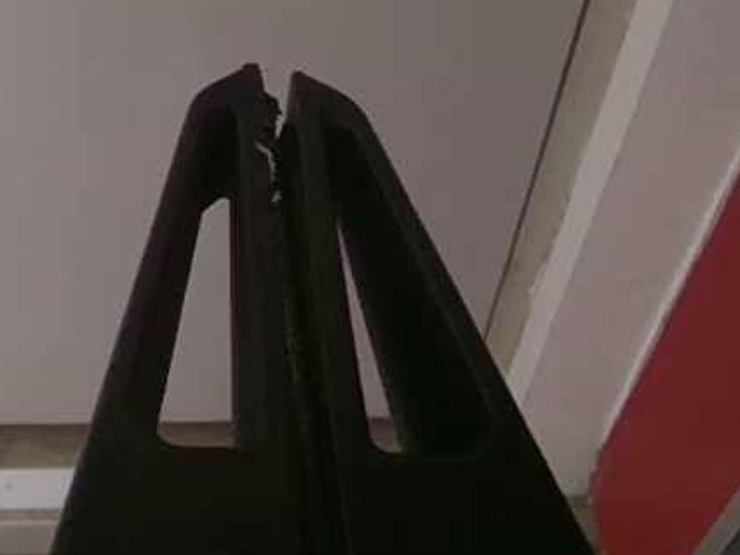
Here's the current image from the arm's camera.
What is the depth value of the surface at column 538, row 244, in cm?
95.3 cm, roughly.
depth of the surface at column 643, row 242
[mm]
Around 917 mm.
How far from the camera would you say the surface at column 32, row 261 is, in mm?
The camera is 900 mm from the surface at column 32, row 261.
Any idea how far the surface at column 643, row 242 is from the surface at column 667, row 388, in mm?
Close to 142 mm.
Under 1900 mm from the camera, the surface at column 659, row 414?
Yes.
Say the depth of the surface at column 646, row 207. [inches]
Maybe 34.7 in.
